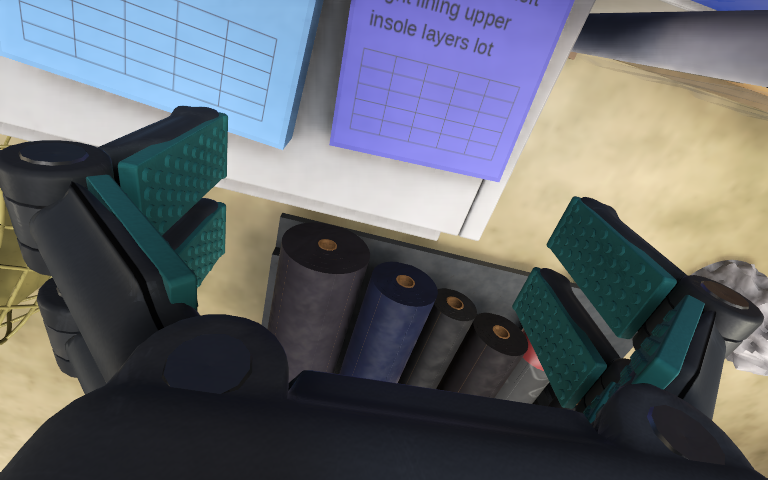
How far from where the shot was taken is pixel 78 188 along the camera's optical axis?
0.060 meters

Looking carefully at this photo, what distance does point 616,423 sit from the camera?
45 millimetres

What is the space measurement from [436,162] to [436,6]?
0.071 m

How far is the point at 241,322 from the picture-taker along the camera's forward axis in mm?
43

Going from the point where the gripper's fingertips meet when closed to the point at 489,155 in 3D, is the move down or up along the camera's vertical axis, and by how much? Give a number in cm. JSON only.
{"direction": "up", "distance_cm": 3.9}

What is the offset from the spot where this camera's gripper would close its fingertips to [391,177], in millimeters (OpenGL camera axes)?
(2, 32, -90)

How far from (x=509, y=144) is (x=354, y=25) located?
9.6 centimetres

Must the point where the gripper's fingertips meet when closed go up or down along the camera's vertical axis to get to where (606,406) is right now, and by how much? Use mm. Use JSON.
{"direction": "down", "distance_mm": 28}

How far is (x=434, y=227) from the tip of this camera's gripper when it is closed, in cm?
11.2

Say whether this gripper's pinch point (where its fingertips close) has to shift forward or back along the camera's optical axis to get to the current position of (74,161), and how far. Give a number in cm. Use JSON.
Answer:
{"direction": "back", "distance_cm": 6.5}

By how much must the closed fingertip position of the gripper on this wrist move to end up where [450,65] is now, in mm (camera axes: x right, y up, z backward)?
(29, 77, -44)

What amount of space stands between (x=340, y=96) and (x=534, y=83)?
94 mm

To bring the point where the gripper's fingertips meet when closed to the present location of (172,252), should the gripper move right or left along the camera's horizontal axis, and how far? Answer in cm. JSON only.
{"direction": "left", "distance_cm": 3.3}

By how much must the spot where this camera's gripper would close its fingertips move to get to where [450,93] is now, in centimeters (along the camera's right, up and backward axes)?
(3.0, 6.6, -5.1)

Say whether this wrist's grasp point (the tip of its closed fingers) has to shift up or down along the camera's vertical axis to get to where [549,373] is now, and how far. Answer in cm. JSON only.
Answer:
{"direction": "down", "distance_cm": 4.8}

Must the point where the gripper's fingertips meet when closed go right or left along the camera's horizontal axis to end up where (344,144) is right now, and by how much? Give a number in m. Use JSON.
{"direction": "left", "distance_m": 0.023}

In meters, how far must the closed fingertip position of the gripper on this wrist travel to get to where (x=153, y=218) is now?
0.072

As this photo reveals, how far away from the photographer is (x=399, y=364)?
1443 mm

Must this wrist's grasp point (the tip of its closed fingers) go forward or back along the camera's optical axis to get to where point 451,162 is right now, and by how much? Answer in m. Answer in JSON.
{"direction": "forward", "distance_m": 0.069}

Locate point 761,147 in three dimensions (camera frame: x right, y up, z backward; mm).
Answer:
(1545, 379, -1505)
